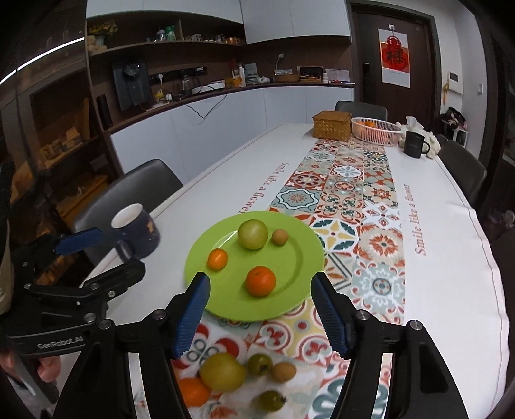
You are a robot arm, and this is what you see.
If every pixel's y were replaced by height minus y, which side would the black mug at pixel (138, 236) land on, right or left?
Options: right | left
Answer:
left
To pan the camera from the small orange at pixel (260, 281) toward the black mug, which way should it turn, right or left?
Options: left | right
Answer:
left
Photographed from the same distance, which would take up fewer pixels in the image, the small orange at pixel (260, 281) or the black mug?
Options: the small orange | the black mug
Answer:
the small orange
